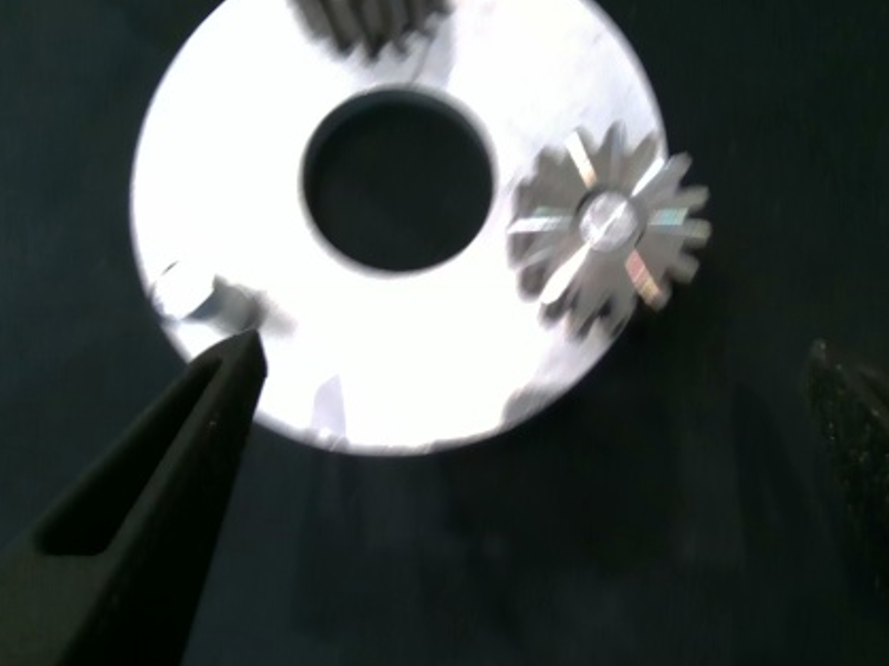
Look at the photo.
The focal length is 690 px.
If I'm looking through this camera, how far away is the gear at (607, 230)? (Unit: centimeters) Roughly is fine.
14 cm
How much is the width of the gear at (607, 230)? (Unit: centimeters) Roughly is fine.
4 cm
